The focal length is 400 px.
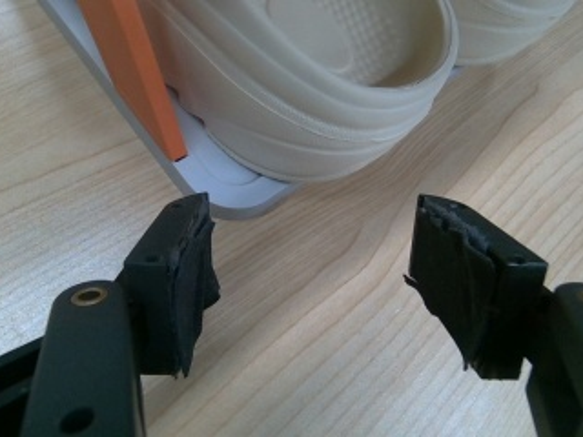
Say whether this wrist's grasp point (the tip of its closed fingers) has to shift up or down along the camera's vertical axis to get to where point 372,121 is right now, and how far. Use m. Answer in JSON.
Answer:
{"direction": "up", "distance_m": 0.031}

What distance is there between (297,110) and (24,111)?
0.349ft

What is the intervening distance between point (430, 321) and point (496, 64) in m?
0.16

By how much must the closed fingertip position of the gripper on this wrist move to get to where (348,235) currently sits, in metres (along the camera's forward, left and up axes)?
(0.054, -0.019, -0.005)

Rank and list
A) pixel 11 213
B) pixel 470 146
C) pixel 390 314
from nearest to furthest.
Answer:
pixel 11 213, pixel 390 314, pixel 470 146

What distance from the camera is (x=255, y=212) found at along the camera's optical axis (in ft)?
0.50

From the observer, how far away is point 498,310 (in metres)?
0.07

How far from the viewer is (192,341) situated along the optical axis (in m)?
0.08

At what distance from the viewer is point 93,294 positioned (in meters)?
0.07

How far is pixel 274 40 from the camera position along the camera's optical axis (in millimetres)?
109

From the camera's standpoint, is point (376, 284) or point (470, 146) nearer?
point (376, 284)

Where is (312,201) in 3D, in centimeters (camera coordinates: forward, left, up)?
(16.7, -0.9, 0.7)

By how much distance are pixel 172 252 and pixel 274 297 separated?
0.08 m

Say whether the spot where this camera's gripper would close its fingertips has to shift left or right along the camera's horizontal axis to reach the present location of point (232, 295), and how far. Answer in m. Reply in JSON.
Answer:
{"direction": "left", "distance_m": 0.026}

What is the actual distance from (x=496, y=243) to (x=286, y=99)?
69 millimetres

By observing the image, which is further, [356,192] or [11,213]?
[356,192]

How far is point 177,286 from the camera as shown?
0.07 meters

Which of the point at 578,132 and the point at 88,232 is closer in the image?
the point at 88,232

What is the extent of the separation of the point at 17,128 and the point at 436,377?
0.607ft

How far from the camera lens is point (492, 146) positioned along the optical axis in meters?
0.21

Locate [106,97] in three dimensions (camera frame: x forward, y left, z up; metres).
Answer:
(0.156, 0.075, 0.049)

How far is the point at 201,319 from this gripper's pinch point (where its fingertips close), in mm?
40

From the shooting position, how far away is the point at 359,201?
174 mm

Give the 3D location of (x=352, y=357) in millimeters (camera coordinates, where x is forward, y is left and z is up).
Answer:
(149, -23, -52)

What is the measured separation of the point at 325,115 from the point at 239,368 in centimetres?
8.9

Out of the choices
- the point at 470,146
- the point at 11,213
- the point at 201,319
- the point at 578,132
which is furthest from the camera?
the point at 578,132

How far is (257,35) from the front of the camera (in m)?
0.11
